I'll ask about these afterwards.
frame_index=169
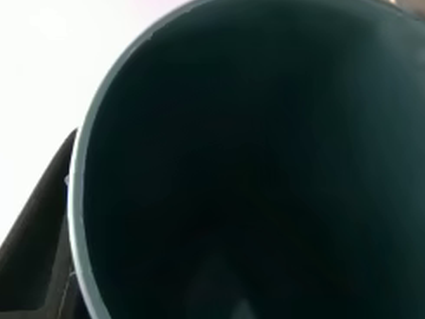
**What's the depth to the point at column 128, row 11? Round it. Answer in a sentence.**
By my estimate, the point at column 128, row 11 is 37 centimetres from the camera.

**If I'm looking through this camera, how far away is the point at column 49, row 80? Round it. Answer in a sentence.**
Looking through the camera, the point at column 49, row 80 is about 39 centimetres away.

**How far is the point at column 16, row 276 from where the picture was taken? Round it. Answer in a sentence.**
Looking through the camera, the point at column 16, row 276 is about 9 centimetres away.

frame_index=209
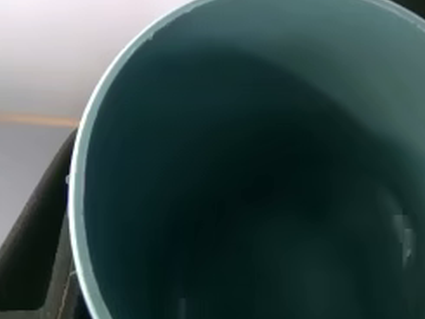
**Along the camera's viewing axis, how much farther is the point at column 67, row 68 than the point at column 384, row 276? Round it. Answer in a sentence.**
Subtracting the depth of the point at column 384, row 276 from that of the point at column 67, row 68 gives 33 centimetres.

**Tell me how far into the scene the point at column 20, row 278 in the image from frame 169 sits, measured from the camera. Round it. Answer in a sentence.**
The estimated depth of the point at column 20, row 278 in the image from frame 169 from the camera is 9 centimetres.

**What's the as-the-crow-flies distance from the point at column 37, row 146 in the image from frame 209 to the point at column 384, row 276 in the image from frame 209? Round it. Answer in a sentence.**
The point at column 37, row 146 in the image from frame 209 and the point at column 384, row 276 in the image from frame 209 are 41 centimetres apart.

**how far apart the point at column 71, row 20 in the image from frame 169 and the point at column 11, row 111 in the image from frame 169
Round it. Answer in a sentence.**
Between the point at column 71, row 20 in the image from frame 169 and the point at column 11, row 111 in the image from frame 169, the distance is 8 centimetres.

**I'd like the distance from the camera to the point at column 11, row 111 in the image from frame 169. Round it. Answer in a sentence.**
The point at column 11, row 111 in the image from frame 169 is at a depth of 39 centimetres.

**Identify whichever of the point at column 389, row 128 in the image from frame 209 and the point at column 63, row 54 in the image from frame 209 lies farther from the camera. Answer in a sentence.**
From the camera's viewpoint, the farther of the point at column 389, row 128 in the image from frame 209 and the point at column 63, row 54 in the image from frame 209 is the point at column 63, row 54 in the image from frame 209.

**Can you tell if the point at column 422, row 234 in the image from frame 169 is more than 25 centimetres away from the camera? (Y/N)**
N

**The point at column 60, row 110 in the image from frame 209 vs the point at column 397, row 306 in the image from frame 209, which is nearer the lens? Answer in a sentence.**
Of the point at column 60, row 110 in the image from frame 209 and the point at column 397, row 306 in the image from frame 209, the shallower in depth is the point at column 397, row 306 in the image from frame 209.

